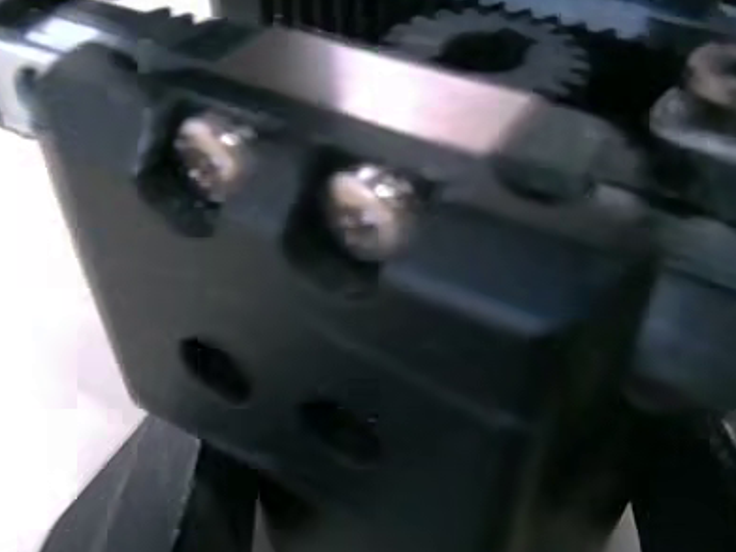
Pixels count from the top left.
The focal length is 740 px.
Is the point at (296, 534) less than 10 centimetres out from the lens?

Yes.

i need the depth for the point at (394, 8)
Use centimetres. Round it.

7 centimetres.

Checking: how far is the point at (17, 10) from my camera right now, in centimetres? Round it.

7 centimetres.

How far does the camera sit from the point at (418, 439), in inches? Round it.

2 inches.

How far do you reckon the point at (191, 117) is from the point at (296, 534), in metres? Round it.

0.05 metres.

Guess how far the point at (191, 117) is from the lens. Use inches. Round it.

2 inches.

